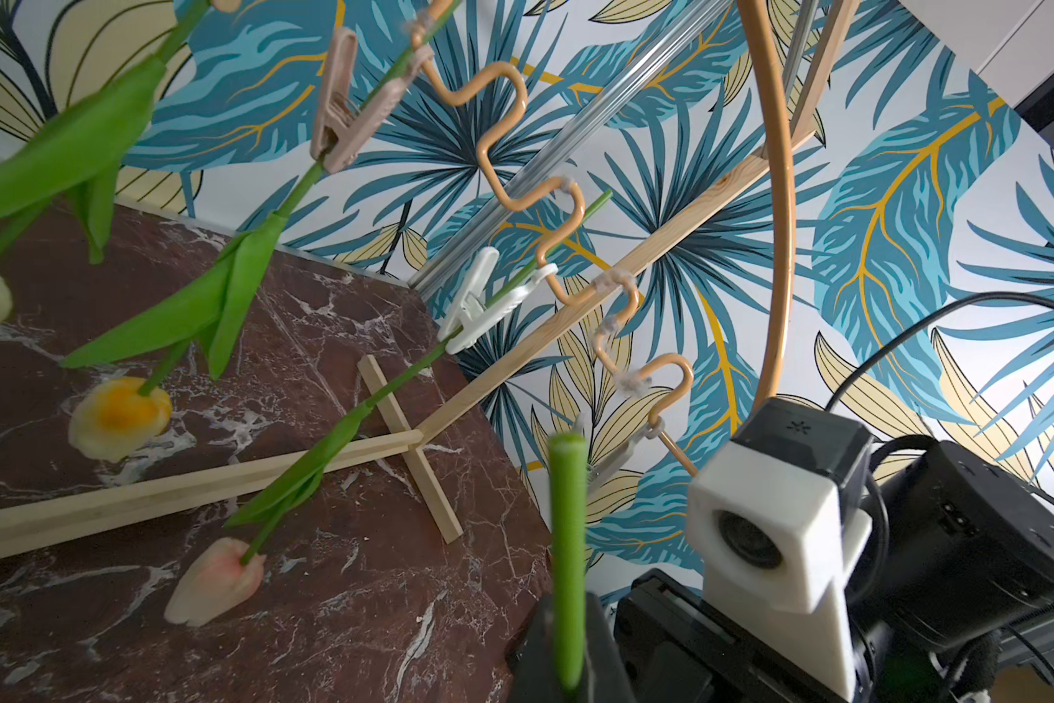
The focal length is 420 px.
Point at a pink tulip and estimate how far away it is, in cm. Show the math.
Pixel: (216, 585)
Edges: (192, 564), (234, 606)
Size in the image = √((234 − 192)² + (606 − 564)²) = 59 px
True size ≈ 4.3 cm
Distance from the camera = focal length × true size ÷ size in the image = 420 × 4.3 ÷ 59 = 30.6 cm
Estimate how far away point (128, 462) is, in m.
0.327
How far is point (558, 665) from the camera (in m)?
0.069
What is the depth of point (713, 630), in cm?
15.2
